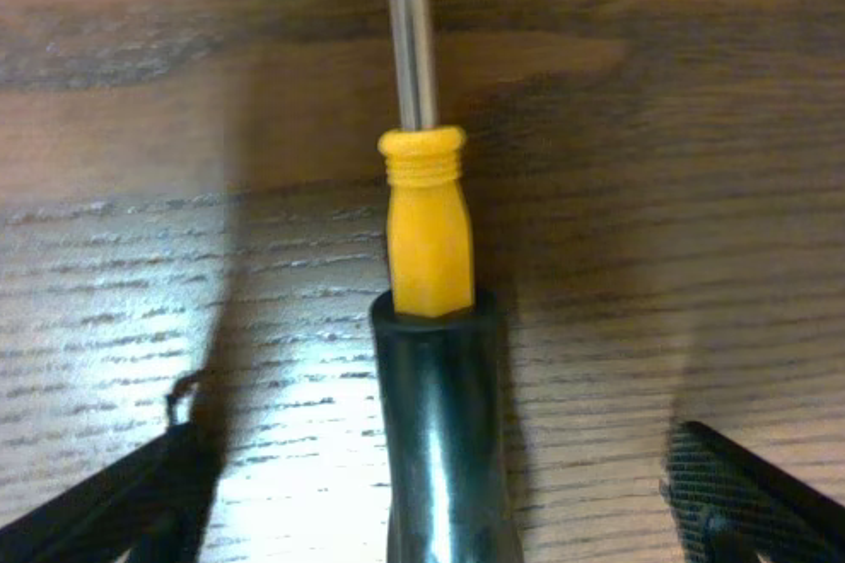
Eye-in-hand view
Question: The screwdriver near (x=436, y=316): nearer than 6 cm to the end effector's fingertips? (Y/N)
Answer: Y.

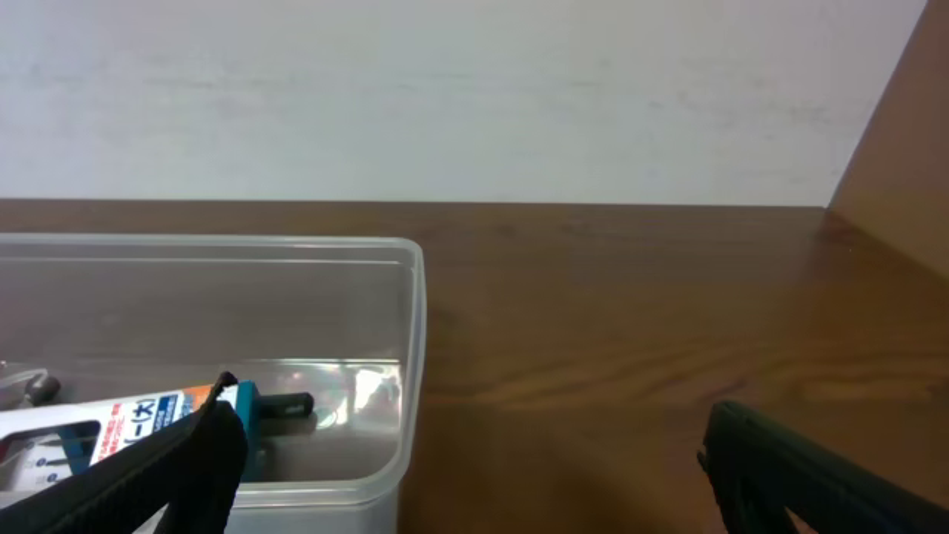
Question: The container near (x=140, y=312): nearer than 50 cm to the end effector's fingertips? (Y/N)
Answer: Y.

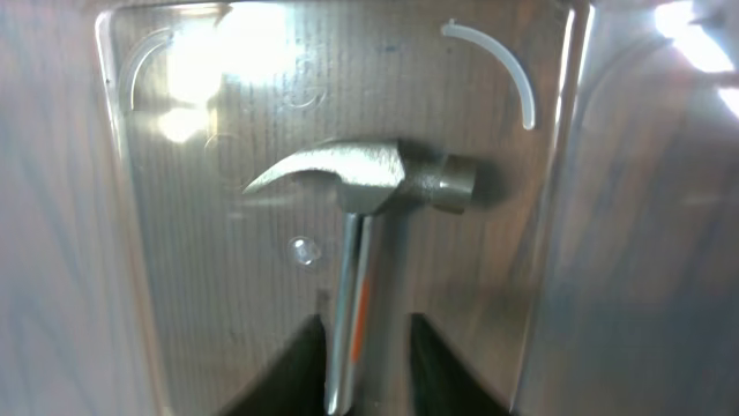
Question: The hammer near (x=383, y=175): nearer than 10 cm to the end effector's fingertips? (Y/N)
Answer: Y.

